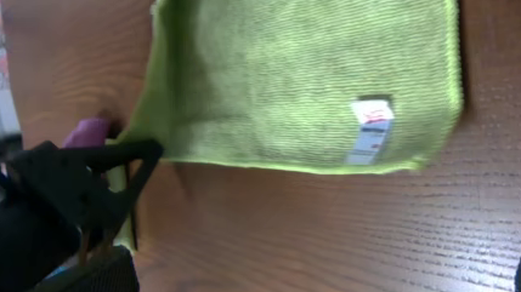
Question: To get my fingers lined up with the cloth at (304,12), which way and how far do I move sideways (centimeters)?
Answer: Left by 1.1 cm

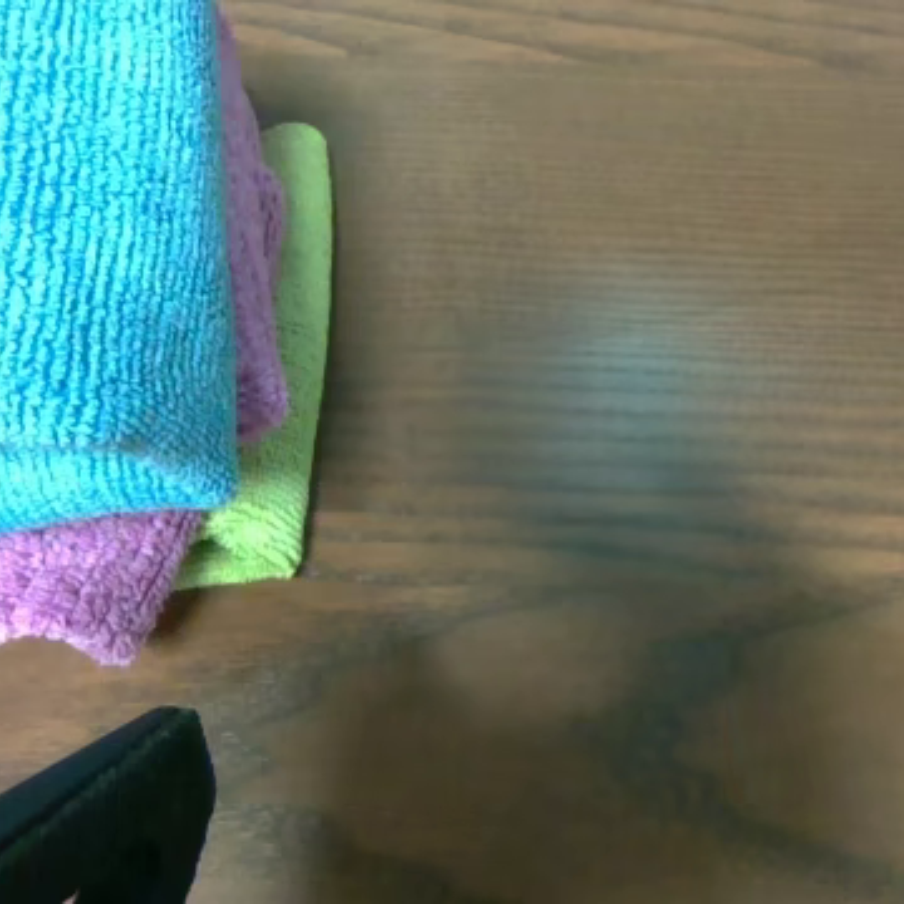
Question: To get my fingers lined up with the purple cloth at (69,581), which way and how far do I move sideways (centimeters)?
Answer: Left by 8.6 cm

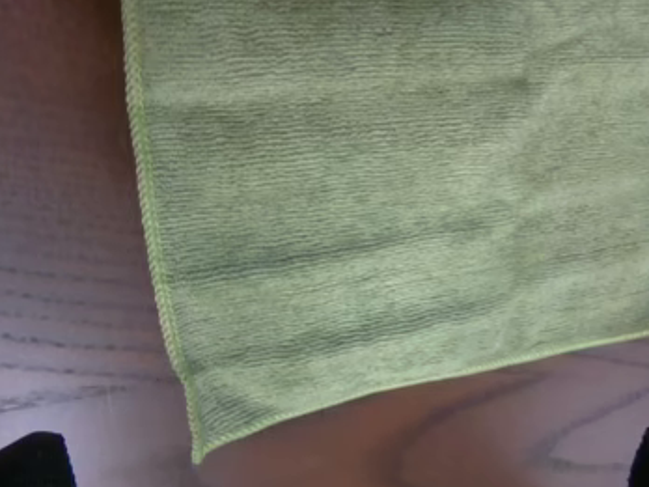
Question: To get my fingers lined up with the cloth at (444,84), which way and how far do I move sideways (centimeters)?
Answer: Right by 4.1 cm

